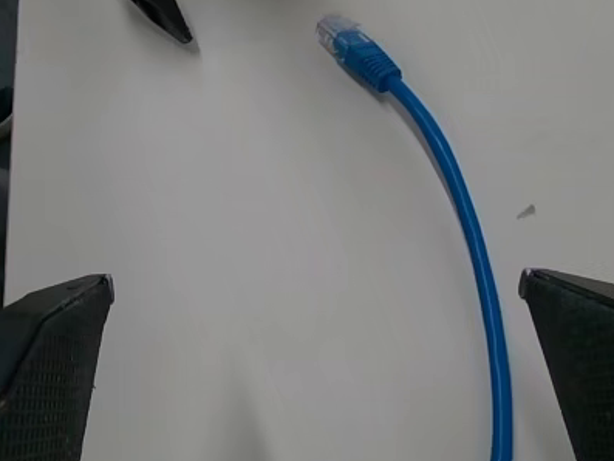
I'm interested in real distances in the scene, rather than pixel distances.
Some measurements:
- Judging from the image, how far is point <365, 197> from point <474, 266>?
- 4.0 centimeters
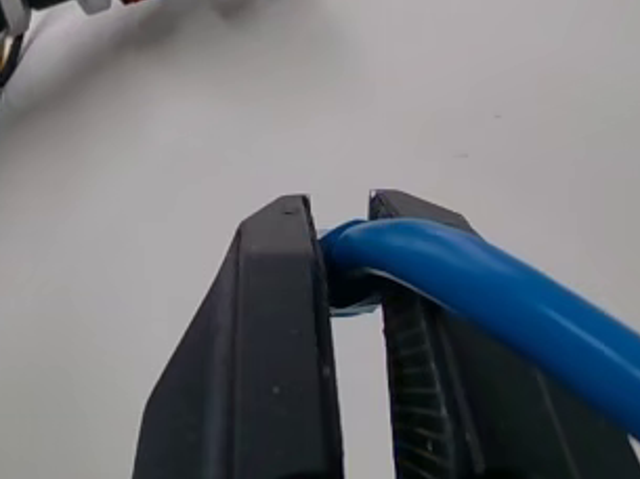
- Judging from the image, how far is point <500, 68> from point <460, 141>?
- 3.2 centimeters
